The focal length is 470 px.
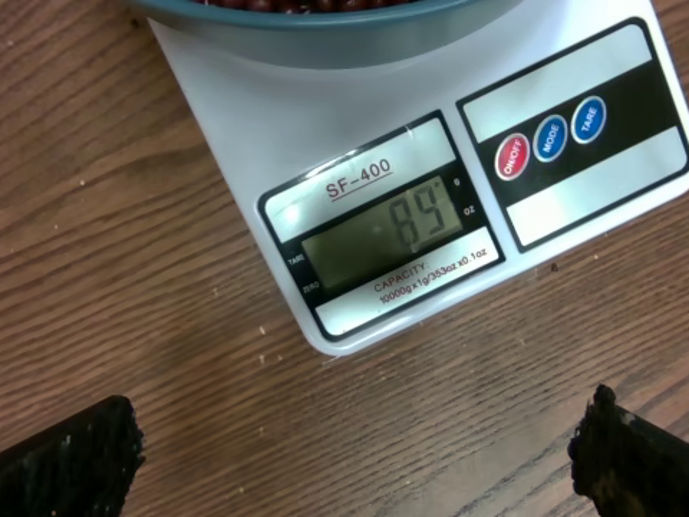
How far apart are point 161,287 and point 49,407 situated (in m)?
0.06

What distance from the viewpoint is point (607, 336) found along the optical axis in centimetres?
17.2

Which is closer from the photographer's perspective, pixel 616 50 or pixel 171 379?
pixel 616 50

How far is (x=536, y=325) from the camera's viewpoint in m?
0.17

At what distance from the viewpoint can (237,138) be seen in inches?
6.12

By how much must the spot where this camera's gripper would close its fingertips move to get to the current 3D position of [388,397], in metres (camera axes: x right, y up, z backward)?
(0.013, -0.018, -0.081)

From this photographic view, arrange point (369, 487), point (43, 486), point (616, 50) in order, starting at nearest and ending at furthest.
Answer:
point (43, 486), point (616, 50), point (369, 487)

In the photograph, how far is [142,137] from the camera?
7.02 inches

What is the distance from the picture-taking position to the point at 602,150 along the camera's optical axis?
0.15m

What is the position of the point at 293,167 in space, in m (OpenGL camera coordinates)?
(-0.017, 0.030, -0.155)

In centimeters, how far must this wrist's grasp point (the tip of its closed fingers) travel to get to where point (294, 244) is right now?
7.7

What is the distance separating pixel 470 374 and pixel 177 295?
11.5cm

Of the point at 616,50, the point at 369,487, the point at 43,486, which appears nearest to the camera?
the point at 43,486

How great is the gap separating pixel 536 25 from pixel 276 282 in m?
0.13

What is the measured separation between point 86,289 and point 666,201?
214 mm

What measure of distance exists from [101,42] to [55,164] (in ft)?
0.16

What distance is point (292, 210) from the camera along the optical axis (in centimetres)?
15.7

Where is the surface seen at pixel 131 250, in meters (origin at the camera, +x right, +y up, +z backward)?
(-0.080, 0.003, -0.179)

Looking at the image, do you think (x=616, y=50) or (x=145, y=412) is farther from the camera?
(x=145, y=412)

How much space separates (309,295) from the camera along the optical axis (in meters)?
0.16

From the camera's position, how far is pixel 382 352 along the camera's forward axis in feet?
0.58

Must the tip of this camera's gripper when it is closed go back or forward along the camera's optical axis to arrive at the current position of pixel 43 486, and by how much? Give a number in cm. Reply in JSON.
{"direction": "back", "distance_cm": 2.3}

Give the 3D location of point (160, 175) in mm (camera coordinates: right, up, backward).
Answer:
(-69, 31, -178)

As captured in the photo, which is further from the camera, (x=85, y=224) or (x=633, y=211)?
(x=85, y=224)

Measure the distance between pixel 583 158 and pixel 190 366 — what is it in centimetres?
16.0

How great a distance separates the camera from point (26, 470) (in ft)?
0.23

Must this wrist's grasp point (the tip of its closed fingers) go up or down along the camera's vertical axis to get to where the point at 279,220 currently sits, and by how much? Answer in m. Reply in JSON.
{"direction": "up", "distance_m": 0.047}
